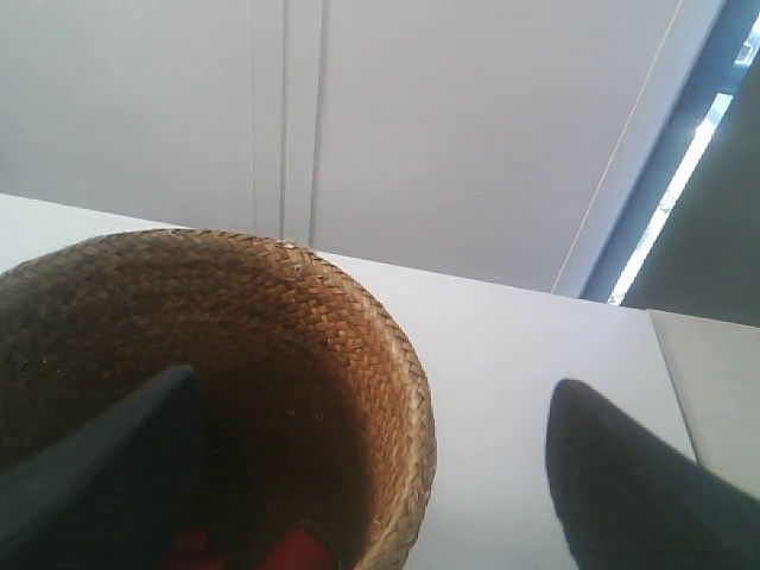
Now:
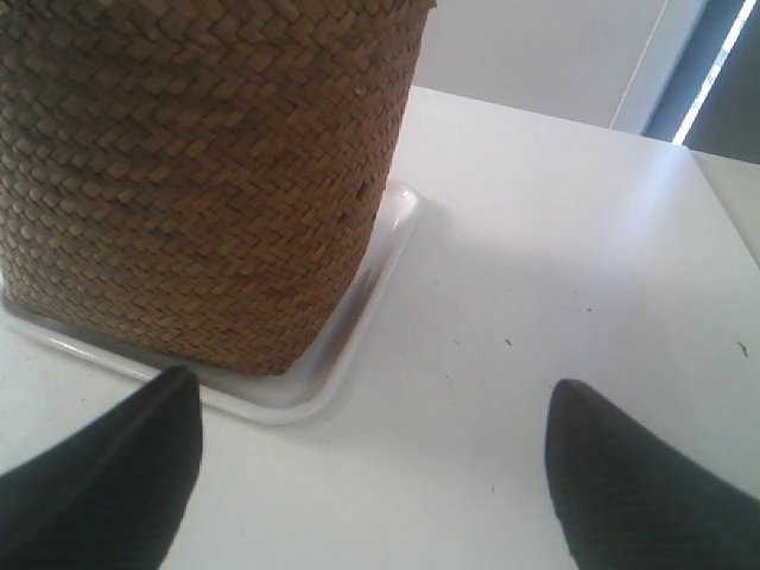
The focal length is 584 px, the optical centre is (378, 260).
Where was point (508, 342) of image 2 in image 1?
out of view
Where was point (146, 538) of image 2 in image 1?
on the gripper
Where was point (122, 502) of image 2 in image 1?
on the gripper
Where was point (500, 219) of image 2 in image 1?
[476, 472]
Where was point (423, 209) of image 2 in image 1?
hidden
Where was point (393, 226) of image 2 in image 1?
hidden
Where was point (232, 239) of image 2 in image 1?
out of view
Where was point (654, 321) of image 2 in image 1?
out of view
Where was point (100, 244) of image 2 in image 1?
out of view
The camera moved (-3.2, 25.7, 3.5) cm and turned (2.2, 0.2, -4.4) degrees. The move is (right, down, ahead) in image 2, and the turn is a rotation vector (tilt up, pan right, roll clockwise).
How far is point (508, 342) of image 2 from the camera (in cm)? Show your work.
Match in image 1: out of view, so can't triangulate
Estimated depth ≈ 37.3 cm
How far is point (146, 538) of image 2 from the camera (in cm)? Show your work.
Match in image 1: it moves with the camera, so can't triangulate
Estimated depth ≈ 9.0 cm
